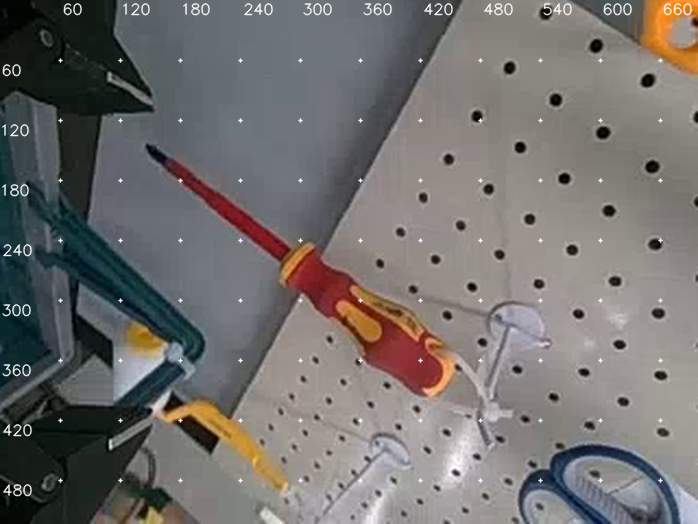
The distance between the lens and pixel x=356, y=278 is 34 cm.
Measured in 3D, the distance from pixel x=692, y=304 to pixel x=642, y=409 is 8 cm.
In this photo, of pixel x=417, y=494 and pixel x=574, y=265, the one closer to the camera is pixel x=574, y=265.
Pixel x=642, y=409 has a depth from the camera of 28 cm.
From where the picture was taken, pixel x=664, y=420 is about 27 cm away.
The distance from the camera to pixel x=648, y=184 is 23 cm.
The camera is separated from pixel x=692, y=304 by 24 cm.
